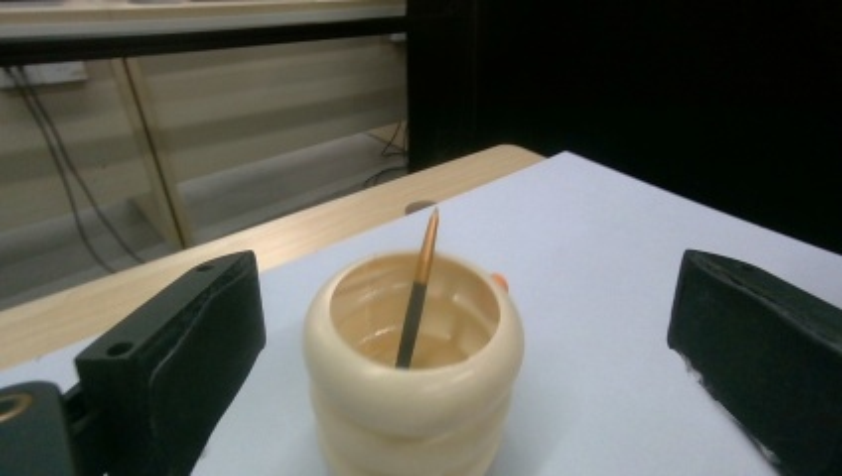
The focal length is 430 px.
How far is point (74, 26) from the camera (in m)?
0.96
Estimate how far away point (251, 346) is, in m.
0.08
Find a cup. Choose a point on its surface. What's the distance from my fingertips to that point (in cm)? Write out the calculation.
Where the fingertips would meet: pixel (458, 266), depth ≈ 11.4 cm
Cup: pixel (410, 421), depth ≈ 16.8 cm
Ahead = object depth - fingertip depth = 16.8 - 11.4 = 5.4 cm
Right of the fingertips ≈ -1.4 cm
Down from the fingertips ≈ 6.4 cm
Straight-line distance = √(ahead² + right² + down²) = √(5.4² + (-1.4)² + 6.4²) = 8.5 cm
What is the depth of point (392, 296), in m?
0.24
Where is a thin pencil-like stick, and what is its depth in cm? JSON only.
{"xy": [427, 248], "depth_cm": 22.5}
